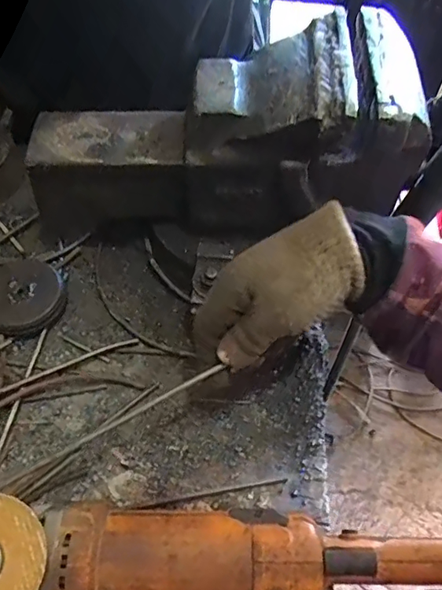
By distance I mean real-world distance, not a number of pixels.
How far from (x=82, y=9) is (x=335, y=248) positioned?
1.184 feet

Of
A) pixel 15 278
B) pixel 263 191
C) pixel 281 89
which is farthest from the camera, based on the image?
pixel 15 278

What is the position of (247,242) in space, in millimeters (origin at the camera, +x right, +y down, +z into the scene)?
(24, -49, 459)

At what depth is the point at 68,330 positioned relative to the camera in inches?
18.89

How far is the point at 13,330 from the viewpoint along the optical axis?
460 millimetres

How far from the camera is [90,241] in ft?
1.72

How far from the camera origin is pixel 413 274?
0.32 meters

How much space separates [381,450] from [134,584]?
1114 millimetres

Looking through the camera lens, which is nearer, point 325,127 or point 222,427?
point 325,127

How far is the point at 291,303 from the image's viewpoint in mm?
319

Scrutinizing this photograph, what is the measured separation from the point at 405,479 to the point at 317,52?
117.9cm

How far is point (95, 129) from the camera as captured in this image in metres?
0.43

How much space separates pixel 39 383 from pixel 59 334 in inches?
2.16

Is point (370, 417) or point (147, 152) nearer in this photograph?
point (147, 152)

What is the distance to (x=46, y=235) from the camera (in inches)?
20.92

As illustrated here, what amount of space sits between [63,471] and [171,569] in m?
0.14

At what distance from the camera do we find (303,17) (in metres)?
0.89

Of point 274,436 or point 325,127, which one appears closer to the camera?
point 325,127

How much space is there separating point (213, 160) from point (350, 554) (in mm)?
304

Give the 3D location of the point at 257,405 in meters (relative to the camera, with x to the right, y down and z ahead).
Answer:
(0.033, 0.099, 0.438)

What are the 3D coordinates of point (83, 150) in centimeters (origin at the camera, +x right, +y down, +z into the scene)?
(-11.6, -12.2, 41.9)

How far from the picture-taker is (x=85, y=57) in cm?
50.8

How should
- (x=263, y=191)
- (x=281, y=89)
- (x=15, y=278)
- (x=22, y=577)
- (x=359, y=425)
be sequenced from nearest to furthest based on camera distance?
(x=22, y=577)
(x=281, y=89)
(x=263, y=191)
(x=15, y=278)
(x=359, y=425)
